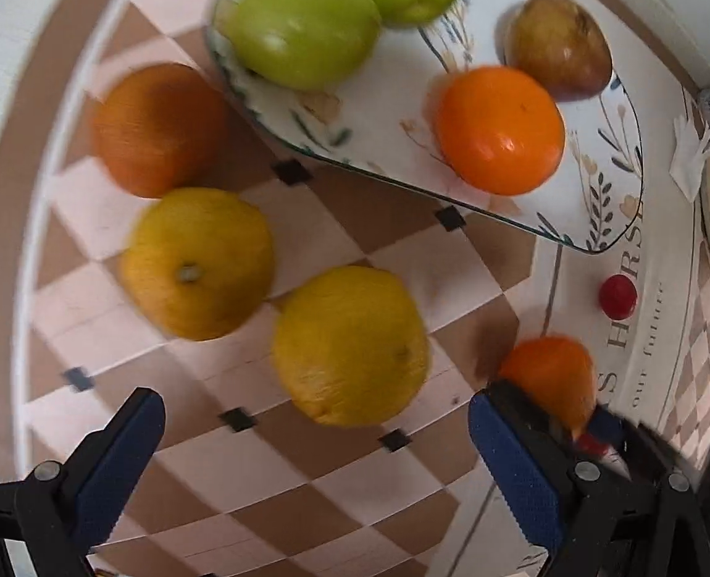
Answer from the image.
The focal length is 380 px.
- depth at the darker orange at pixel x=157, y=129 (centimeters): 10.4
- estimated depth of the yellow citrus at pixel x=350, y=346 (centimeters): 12.1
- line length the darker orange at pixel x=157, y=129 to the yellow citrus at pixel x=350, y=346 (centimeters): 9.6
